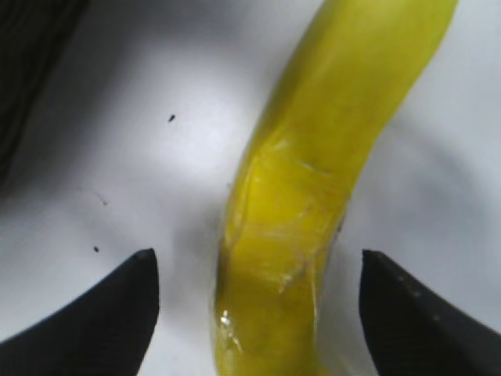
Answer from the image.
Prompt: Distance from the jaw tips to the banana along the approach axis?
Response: 18 millimeters

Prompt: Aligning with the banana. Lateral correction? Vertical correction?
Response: right: 30 millimeters, up: 67 millimeters

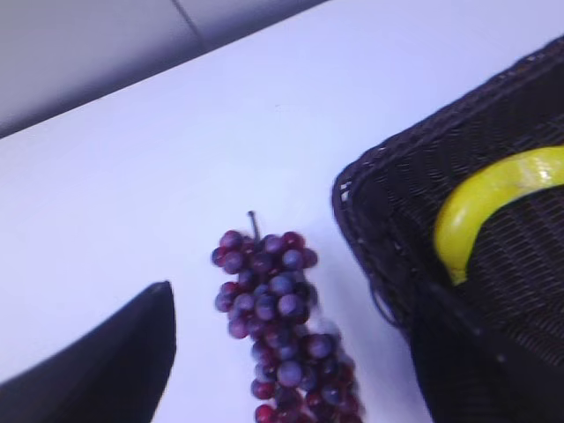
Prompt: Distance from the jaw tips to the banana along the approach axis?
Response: 238 millimeters

